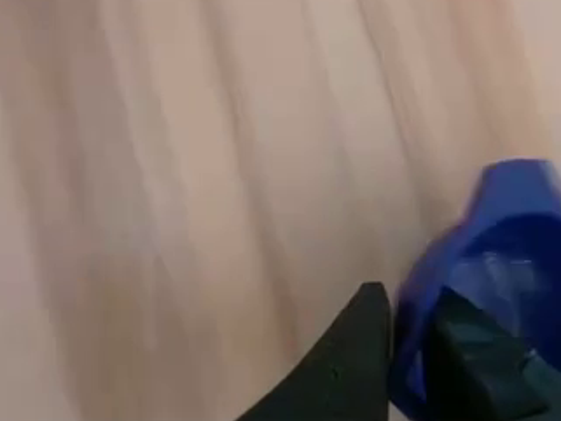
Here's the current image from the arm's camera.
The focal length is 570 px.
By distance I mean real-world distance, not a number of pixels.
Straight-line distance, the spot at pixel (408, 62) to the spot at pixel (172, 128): 2.2 inches.
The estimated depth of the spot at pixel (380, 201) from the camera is 5.0 inches.
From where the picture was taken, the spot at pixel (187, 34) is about 5.1 inches away.
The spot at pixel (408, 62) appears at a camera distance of 4.9 inches.
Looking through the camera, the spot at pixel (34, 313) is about 5.2 inches away.
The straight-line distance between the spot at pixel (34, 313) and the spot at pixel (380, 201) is 3.2 inches.
